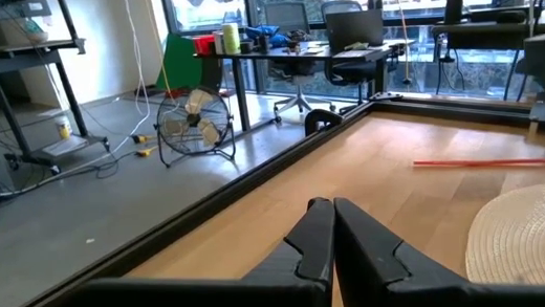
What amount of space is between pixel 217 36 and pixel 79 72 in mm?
2631

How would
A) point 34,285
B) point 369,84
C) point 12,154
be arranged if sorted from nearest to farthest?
point 34,285 → point 369,84 → point 12,154

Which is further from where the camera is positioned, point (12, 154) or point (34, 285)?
point (12, 154)

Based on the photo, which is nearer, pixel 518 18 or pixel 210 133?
pixel 518 18

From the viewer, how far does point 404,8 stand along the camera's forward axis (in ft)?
9.671

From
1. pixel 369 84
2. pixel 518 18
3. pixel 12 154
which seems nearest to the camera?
pixel 518 18

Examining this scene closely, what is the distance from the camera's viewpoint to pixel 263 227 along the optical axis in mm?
409

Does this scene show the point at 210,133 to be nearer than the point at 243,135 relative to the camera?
Yes

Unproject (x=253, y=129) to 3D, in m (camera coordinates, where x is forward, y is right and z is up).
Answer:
(3.276, -0.179, 0.229)

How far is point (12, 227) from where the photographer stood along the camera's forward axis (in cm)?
211.6

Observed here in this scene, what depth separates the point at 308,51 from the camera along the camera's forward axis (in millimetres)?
2294

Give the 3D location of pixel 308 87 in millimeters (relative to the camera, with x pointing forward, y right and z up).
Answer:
(3686, 398, 715)

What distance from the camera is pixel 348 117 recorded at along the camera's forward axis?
27.71 inches

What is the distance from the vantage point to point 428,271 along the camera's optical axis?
0.196 ft

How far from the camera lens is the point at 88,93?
445.4 cm

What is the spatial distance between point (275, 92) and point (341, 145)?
11.379ft

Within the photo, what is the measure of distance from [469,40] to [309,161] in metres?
0.718

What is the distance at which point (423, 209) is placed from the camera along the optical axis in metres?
0.401

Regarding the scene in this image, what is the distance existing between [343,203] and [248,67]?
4111 mm

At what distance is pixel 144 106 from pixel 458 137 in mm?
4415

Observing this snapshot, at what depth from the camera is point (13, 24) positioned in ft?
8.905

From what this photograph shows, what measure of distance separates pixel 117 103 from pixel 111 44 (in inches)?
29.88

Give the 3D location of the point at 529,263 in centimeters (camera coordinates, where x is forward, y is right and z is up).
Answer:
(29.5, 23.8, -10.2)
